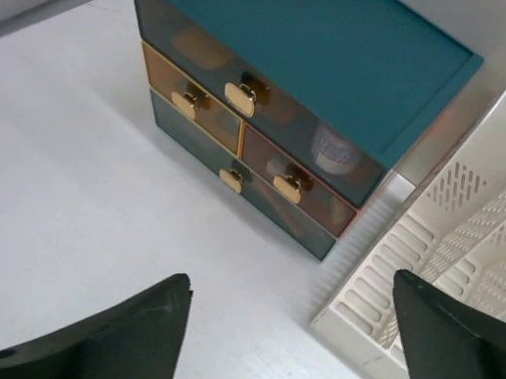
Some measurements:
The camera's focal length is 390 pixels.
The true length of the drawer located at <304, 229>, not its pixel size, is 32.2 cm.
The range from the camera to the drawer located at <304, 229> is 51.0 cm.
